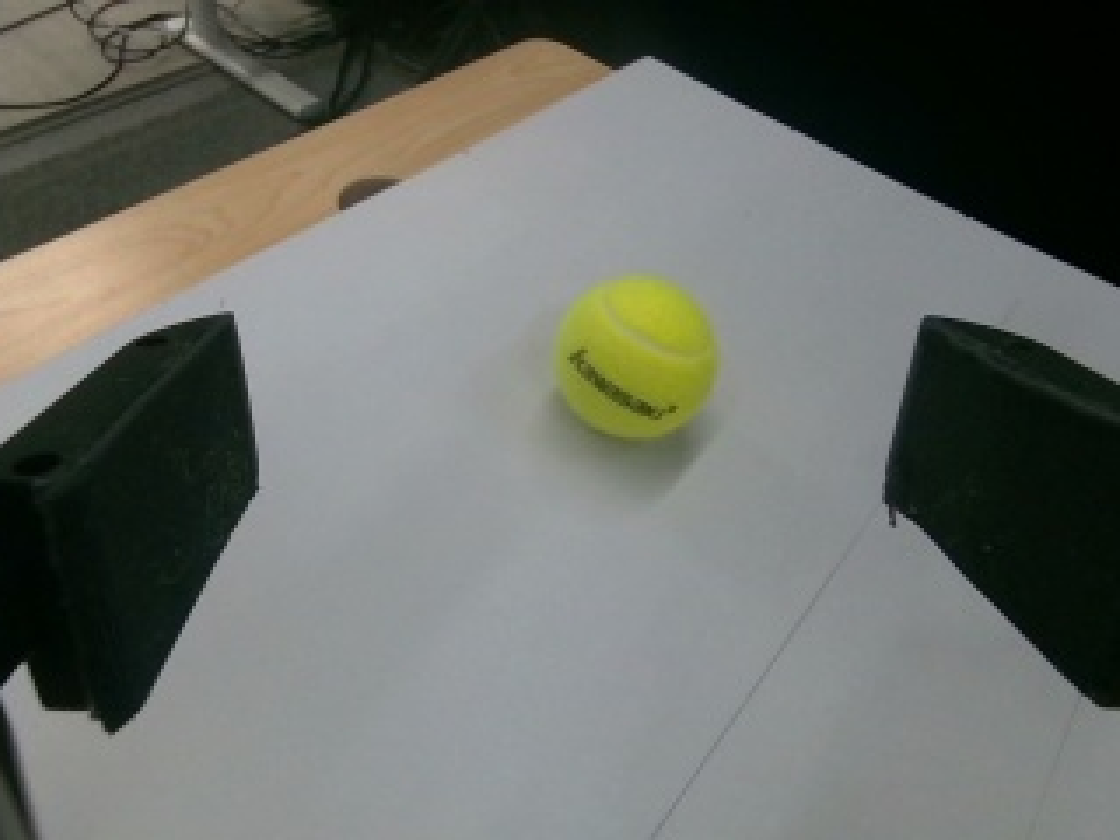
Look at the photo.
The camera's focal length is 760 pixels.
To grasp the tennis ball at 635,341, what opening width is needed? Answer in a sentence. In reality, the tennis ball at 635,341 is 63 mm wide.
